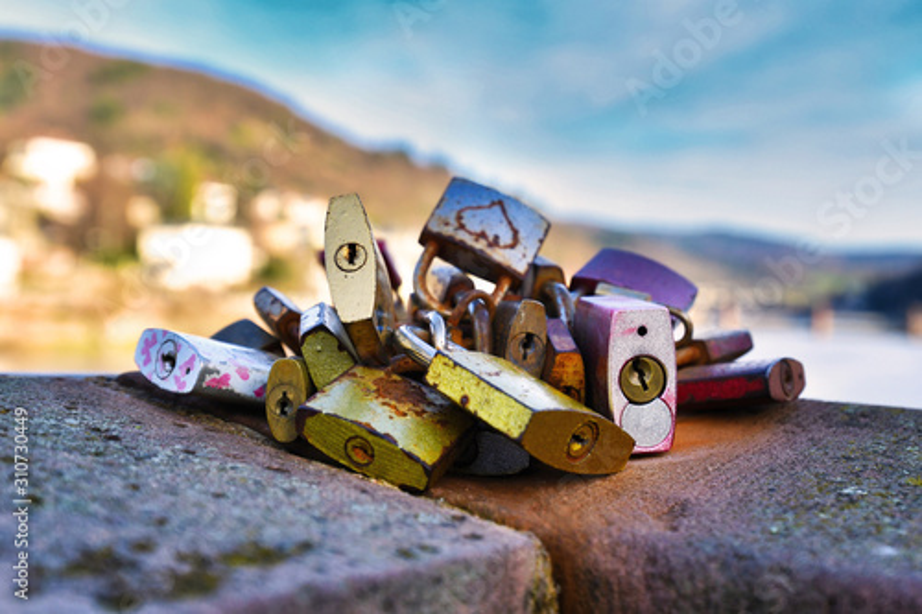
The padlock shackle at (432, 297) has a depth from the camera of 36cm.
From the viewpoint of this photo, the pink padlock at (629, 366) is 31cm away.
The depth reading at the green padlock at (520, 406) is 26cm.
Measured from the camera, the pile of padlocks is 31cm away.
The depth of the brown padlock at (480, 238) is 35cm.
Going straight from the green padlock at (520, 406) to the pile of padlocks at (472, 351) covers 5cm.
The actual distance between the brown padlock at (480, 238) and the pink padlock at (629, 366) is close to 7cm.
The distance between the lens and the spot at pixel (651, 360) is 31cm.
